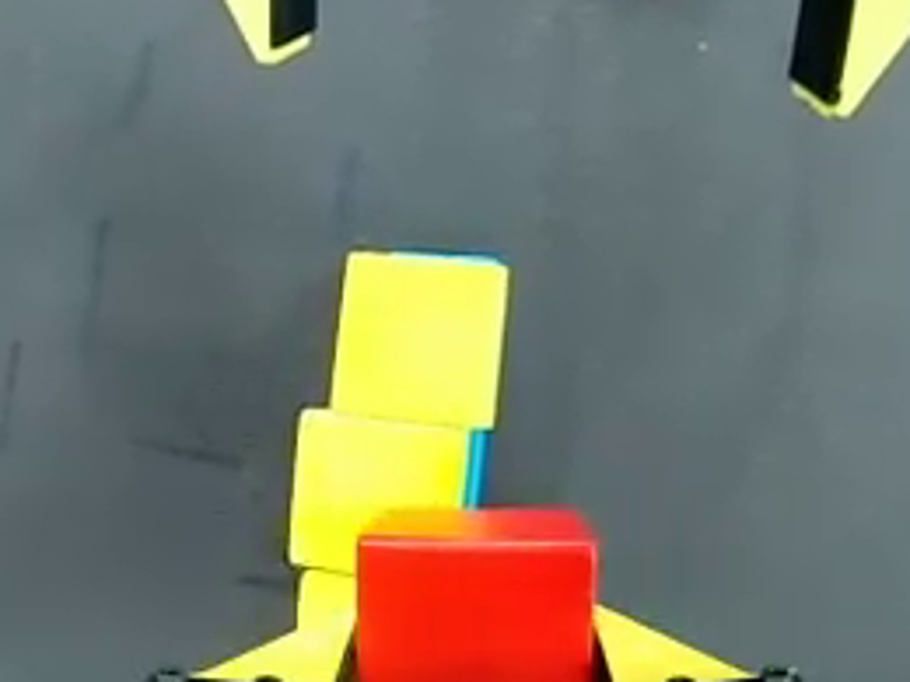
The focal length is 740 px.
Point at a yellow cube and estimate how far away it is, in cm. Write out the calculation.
Position in the image: (425, 320)
Edge pixels: (411, 422), (430, 255)
Size in the image = √((430 - 411)² + (422 - 255)²) = 168 px
Actual size ≈ 3.2 cm
Distance = focal length · actual size / size in the image = 740 · 3.2 / 168 = 14.1 cm
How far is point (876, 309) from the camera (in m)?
0.222
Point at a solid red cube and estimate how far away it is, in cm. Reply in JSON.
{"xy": [474, 592], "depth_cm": 9.5}
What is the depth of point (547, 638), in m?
0.095
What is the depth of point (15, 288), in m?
0.232
